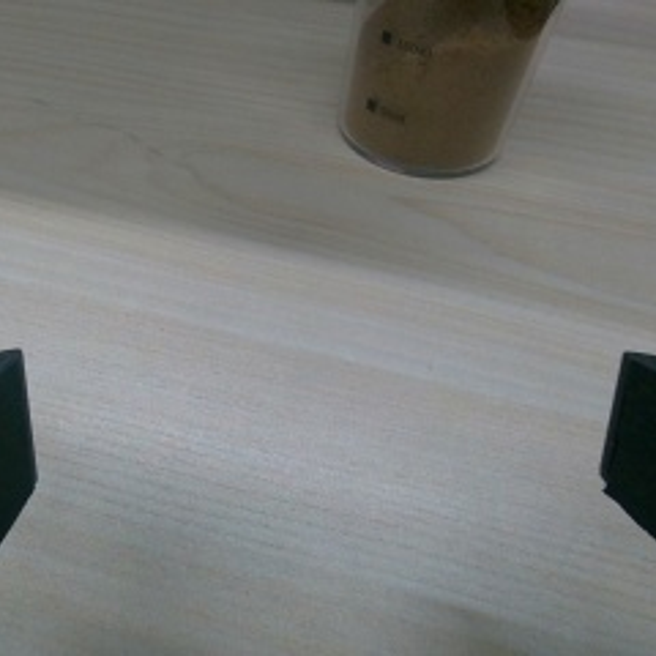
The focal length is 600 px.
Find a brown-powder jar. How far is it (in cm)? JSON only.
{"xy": [435, 83], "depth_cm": 18.6}
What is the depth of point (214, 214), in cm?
18.8
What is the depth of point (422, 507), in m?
0.13
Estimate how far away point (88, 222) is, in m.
0.18
